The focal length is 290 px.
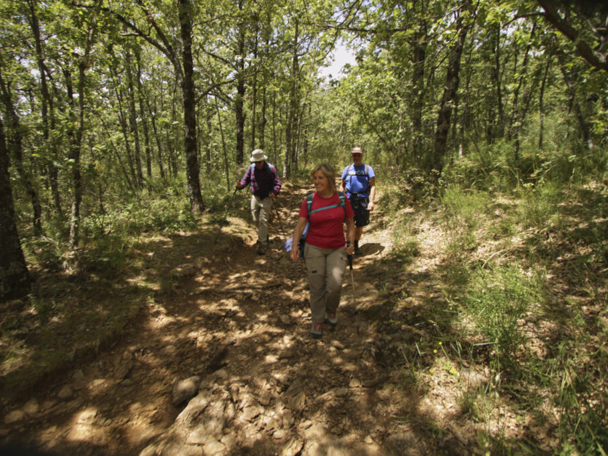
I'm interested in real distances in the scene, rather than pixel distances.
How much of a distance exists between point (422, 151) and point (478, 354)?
7154 millimetres

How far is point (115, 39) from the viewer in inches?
284

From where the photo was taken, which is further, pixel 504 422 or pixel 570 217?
pixel 570 217

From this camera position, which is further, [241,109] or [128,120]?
[128,120]

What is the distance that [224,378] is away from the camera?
3.34 meters

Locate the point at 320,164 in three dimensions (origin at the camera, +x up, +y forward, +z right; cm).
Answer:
(88, 396, 22)

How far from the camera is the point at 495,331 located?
3031mm

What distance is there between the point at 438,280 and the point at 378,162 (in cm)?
1132

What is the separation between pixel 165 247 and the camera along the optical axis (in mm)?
6577

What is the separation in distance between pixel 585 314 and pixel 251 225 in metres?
7.60

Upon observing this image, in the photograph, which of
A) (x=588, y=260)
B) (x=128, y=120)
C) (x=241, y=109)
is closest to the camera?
(x=588, y=260)

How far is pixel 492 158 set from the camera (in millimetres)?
8073

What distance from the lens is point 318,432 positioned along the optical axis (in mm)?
2669

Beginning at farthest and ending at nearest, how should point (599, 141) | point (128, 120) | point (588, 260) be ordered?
point (128, 120)
point (599, 141)
point (588, 260)

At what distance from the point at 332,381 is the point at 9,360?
3753mm

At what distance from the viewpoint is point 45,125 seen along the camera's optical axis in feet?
17.7

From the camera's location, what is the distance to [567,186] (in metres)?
5.28

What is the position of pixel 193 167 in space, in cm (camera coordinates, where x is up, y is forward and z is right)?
(186, 872, -342)

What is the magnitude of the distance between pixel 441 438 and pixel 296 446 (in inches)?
48.5

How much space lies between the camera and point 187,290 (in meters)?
5.38

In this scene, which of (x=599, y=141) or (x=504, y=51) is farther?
(x=504, y=51)

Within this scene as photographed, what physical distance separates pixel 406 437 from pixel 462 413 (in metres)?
0.55

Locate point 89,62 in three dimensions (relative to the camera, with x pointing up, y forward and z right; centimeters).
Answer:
(392, 659, -508)
